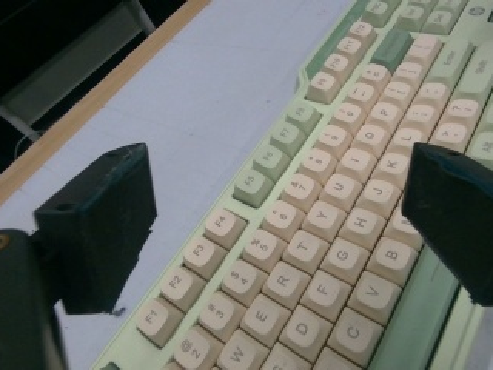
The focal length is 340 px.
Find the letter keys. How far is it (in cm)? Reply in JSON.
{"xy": [321, 224], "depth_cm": 16.7}
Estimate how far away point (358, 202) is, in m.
0.17
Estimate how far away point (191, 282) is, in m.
0.17
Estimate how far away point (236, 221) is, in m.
0.18
